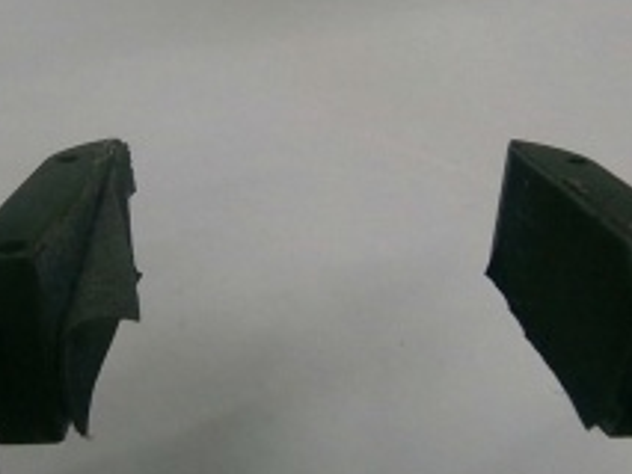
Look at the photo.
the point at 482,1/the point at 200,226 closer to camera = The point at 200,226
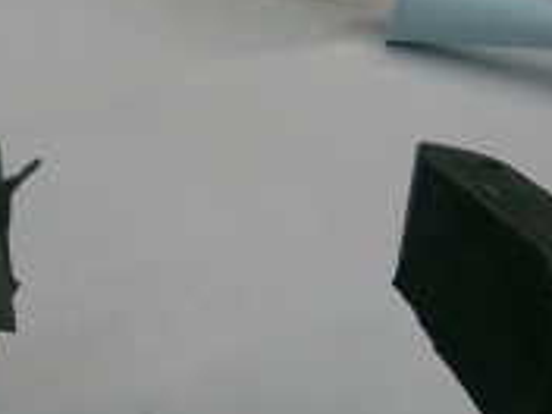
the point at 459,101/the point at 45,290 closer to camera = The point at 45,290
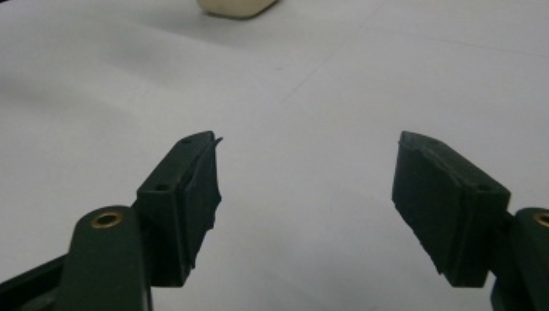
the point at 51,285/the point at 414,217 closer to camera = The point at 51,285
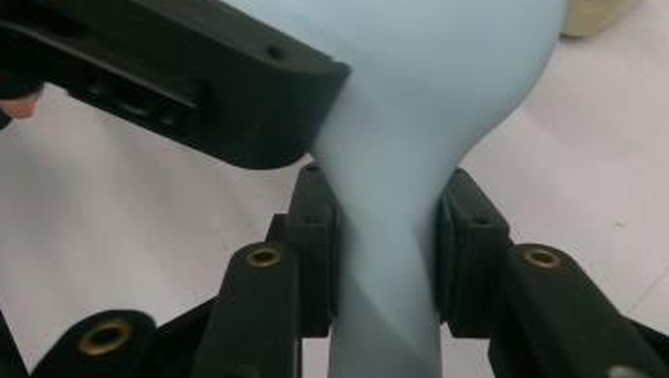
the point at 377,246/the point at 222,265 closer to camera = The point at 377,246
